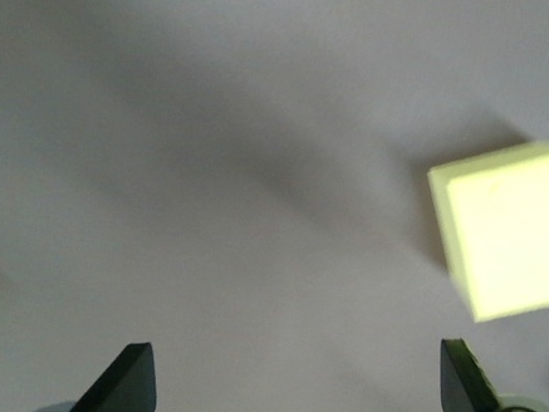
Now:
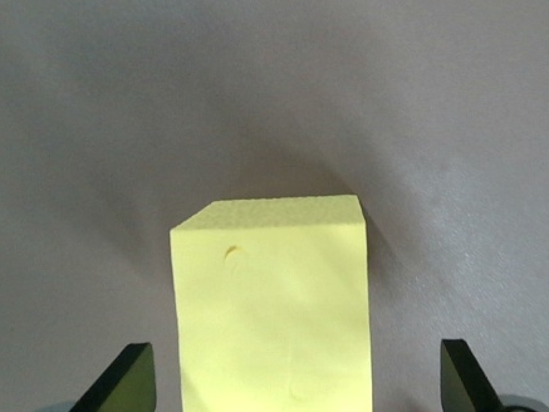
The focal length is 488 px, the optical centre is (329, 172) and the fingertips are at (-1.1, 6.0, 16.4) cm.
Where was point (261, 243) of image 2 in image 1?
[515, 177]
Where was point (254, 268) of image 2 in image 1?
[513, 196]
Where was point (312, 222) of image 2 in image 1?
[546, 156]
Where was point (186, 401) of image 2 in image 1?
[478, 299]
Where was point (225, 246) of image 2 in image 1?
[490, 184]
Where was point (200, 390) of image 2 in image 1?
[488, 288]
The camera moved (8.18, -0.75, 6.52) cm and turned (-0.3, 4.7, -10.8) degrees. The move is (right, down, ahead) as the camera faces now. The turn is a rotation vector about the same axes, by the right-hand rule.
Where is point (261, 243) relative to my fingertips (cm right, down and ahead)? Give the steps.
Same point in image 1: (515, 177)
Lens distortion: small
Without the rotation = (515, 177) rotated by (0.3, -4.7, 10.8) degrees = (467, 204)
Parallax in x = 467 - 261 = 206 px
Pixels from centre = 467 - 329 = 138 px
Depth = (focal length * move right - pixels from centre * move ahead) / parallax = (488 * 8.18 - 138 * 6.52) / 206 = (3991.84 - 899.76) / 206 = 3092.08 / 206 = 15.0 cm
Right of the camera = (x - centre x) * depth / focal length = (261 - 329) * 15.0 / 488 = -2.1 cm
Down from the camera = (y - centre y) * depth / focal length = (243 - 172) * 15.0 / 488 = 2.2 cm
Offset = (right, down, depth) - fingertips = (-2.1, 2.2, 15.0) - (-1.1, 6.0, 16.4) = (-1.0, -3.8, -1.4) cm
Between the fingers? no
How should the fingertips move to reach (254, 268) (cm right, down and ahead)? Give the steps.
Same point in image 1: (513, 196)
Lens distortion: small
Without the rotation = (513, 196) rotated by (0.3, -4.7, 10.8) degrees = (461, 222)
Parallax in x = 461 - 254 = 207 px
Pixels from centre = 461 - 329 = 132 px
Depth = (focal length * move right - pixels from centre * move ahead) / parallax = (488 * 8.18 - 132 * 6.52) / 207 = (3991.84 - 860.64) / 207 = 3131.2 / 207 = 15.1 cm
Right of the camera = (x - centre x) * depth / focal length = (254 - 329) * 15.1 / 488 = -2.3 cm
Down from the camera = (y - centre y) * depth / focal length = (268 - 172) * 15.1 / 488 = 3.0 cm
Offset = (right, down, depth) - fingertips = (-2.3, 3.0, 15.1) - (-1.1, 6.0, 16.4) = (-1.2, -3.0, -1.3) cm
Between the fingers? no
